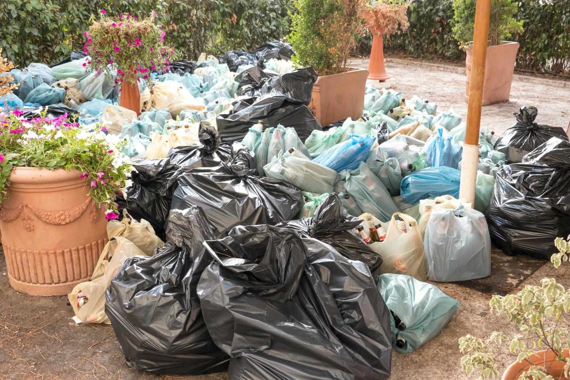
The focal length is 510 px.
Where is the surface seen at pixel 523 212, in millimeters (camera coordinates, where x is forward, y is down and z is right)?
(3117, 137, 1462)

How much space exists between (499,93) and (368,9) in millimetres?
2769

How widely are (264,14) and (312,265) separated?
8.29 metres

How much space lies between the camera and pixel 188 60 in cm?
830

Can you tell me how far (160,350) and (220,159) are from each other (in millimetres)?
1585

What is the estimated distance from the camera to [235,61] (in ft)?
25.2

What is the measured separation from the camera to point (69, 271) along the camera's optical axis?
112 inches

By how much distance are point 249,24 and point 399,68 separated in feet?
10.3

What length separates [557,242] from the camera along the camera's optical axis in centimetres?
134

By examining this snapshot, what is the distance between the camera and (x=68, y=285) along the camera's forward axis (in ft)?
9.39

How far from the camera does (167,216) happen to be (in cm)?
340

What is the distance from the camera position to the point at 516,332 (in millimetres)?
2475

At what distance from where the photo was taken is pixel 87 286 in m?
2.61

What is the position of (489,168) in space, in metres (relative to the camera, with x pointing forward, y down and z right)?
(3.79, -0.16, 1.52)

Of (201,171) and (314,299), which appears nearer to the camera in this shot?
(314,299)

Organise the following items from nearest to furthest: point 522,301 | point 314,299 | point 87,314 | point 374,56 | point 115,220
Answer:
point 522,301
point 314,299
point 87,314
point 115,220
point 374,56

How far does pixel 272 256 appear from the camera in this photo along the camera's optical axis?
2125 mm

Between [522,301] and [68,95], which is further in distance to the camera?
[68,95]

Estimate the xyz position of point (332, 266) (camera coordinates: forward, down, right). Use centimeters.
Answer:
(229, 35, 21)

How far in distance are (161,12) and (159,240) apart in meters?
5.92

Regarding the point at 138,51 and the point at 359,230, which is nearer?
the point at 359,230

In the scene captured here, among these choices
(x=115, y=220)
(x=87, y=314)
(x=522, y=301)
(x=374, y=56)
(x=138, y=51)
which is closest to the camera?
(x=522, y=301)

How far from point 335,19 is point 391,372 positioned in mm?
3719
